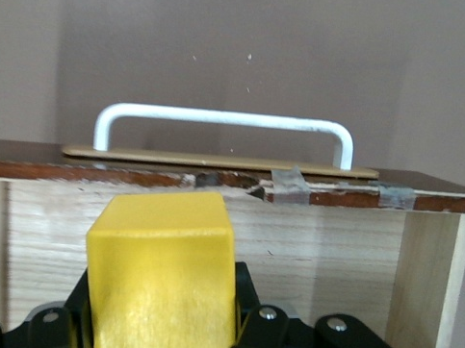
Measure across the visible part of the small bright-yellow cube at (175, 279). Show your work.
Real size ≈ 4.8 cm
Edges: (88, 282), (235, 278)
Apparent size = √((235 − 88)² + (282 − 278)²) = 147 px
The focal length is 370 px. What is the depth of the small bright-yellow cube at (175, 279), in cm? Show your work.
Depth = focal length × real size / apparent size = 370 × 4.8 / 147 = 12.1 cm
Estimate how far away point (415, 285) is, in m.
0.270
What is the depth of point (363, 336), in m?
0.101
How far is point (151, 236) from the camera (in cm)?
12.0
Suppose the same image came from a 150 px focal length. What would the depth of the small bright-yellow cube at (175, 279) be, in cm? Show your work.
Depth = focal length × real size / apparent size = 150 × 4.8 / 147 = 4.9 cm
